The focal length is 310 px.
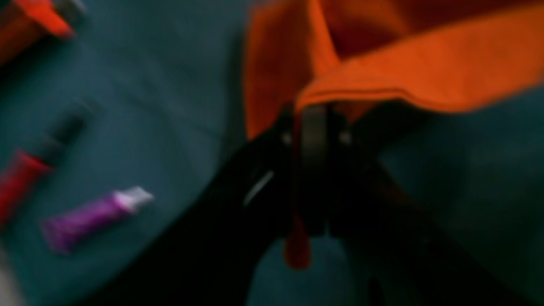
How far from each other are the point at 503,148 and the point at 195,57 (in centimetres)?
26.0

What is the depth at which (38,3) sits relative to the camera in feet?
0.87

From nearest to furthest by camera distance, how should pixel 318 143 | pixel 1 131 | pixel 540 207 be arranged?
1. pixel 318 143
2. pixel 540 207
3. pixel 1 131

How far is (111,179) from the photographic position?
0.27 m

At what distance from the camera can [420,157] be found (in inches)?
9.36

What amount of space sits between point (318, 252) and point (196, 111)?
5.92 inches

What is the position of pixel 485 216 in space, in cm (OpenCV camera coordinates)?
(16.9, 5.1, 22.9)

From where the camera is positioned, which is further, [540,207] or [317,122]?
[540,207]

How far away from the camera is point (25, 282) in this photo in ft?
0.92

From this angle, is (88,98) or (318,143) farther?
(88,98)

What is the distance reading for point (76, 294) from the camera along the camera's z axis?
273mm

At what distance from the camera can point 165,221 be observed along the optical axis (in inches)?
10.44

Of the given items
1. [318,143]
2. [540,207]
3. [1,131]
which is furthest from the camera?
[1,131]

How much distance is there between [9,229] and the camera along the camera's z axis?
0.28m

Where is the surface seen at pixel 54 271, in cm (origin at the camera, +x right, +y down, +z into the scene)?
(-17.5, 9.6, 27.6)

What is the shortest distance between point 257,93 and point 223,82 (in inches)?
1.66

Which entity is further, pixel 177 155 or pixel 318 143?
pixel 177 155

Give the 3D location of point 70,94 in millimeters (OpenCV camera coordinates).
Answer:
(-164, -48, 277)

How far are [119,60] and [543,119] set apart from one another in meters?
0.35

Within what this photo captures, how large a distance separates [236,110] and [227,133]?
0.02m

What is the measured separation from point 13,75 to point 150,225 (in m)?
0.17

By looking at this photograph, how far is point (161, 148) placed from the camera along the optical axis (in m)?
0.27

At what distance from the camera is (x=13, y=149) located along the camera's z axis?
0.929ft
